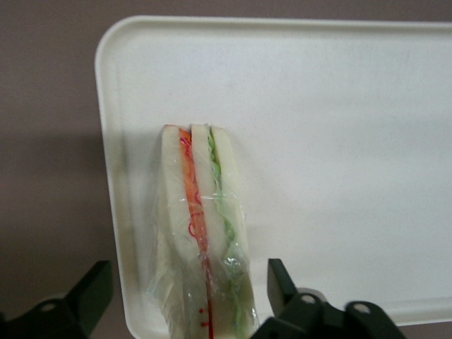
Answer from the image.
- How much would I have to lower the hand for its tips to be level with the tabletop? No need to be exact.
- Around 7 cm
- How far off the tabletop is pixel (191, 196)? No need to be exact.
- Around 5 cm
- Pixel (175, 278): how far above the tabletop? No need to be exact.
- Around 8 cm
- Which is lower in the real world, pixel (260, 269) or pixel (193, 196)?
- Pixel (260, 269)
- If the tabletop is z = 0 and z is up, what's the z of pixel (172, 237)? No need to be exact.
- Around 7 cm
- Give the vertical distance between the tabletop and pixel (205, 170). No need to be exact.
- Around 4 cm
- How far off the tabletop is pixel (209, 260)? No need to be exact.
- Around 8 cm
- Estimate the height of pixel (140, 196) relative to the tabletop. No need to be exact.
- Around 0 cm
